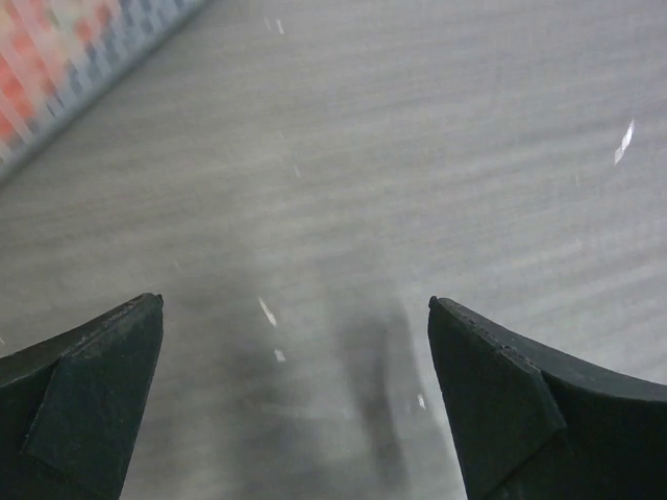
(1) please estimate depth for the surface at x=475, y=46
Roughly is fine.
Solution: 24cm.
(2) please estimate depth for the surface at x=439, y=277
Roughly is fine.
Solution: 19cm.
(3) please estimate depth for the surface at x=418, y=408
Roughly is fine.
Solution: 17cm.
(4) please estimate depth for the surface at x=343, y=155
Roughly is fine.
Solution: 20cm.
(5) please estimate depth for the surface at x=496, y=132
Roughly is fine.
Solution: 22cm.
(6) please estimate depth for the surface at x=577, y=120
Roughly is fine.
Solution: 23cm.
